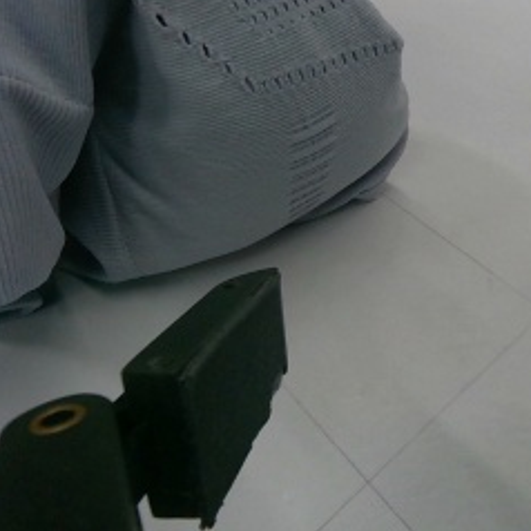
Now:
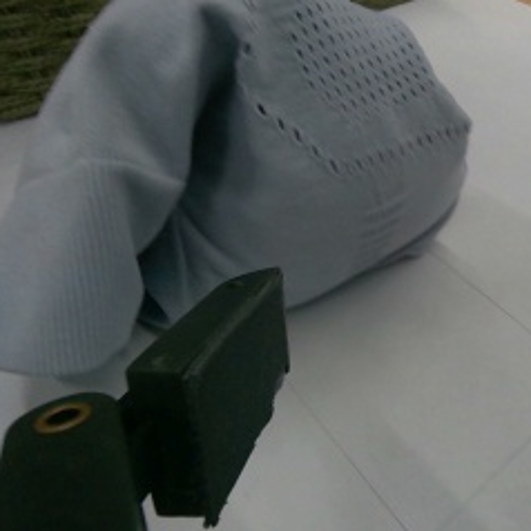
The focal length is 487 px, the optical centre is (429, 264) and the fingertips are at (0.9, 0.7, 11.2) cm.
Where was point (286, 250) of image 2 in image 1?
[214, 185]
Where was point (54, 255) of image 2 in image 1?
out of view
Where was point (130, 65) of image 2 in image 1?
out of view
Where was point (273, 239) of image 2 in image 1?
[197, 172]
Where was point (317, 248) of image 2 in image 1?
[247, 181]
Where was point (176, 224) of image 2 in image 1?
[99, 162]
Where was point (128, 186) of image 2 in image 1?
[20, 106]
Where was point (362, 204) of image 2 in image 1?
[287, 128]
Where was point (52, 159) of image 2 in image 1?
out of view
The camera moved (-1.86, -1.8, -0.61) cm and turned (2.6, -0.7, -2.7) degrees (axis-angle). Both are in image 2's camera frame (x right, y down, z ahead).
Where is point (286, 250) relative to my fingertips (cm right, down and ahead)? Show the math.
Match in image 1: (214, 185)
Lens distortion: small
Without the rotation = (214, 185) rotated by (-2.6, 0.7, 2.7) degrees = (226, 198)
Shift in x = 226 - 286 = -60 px
Pixels from centre = 226 - 429 = -203 px
Depth = (focal length * move right - pixels from centre * move ahead) / shift = (487 * (-1.86) - (-203) * (-0.61)) / (-60) = (-905.82 - 123.83) / (-60) = -1029.65 / (-60) = 17.2 cm
Right of the camera = (x - centre x) * depth / focal length = (286 - 429) * 17.2 / 487 = -5.1 cm
Down from the camera = (y - centre y) * depth / focal length = (250 - 264) * 17.2 / 487 = -0.5 cm
From the fingertips = (right, down, depth) - fingertips = (-5.1, -0.5, 17.2) - (0.9, 0.7, 11.2) = (-6.0, -1.2, 6.0) cm
Between the fingers? no
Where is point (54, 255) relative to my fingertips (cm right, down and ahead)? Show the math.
Match in image 1: out of view, so can't triangulate
Depth ≈ 12.7 cm
Right of the camera = (x - centre x) * depth / focal length = (54 - 429) * 12.7 / 487 = -9.8 cm
Down from the camera = (y - centre y) * depth / focal length = (255 - 264) * 12.7 / 487 = -0.2 cm
From the fingertips = (right, down, depth) - fingertips = (-9.8, -0.2, 12.7) - (0.9, 0.7, 11.2) = (-10.7, -0.9, 1.5) cm
Between the fingers? no
